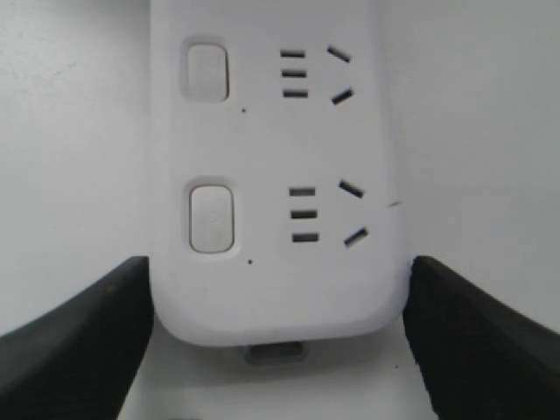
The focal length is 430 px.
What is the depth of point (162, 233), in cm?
11.0
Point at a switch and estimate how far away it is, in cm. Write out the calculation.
Pixel: (211, 200)
Edge pixels: (211, 185), (211, 252)
Size in pixels = 252 - 185 = 67 px
Physical size ~ 1.7 cm
Distance from the camera = focal length * physical size / size in pixels = 430 * 1.7 / 67 = 10.9 cm
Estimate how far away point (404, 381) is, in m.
0.101
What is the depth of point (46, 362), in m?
0.066
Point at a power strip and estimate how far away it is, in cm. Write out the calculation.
Pixel: (278, 236)
Edge pixels: (150, 173), (394, 170)
Size in pixels = sqrt((394 - 150)**2 + (173 - 170)**2) = 244 px
Physical size ~ 6.8 cm
Distance from the camera = focal length * physical size / size in pixels = 430 * 6.8 / 244 = 12.0 cm
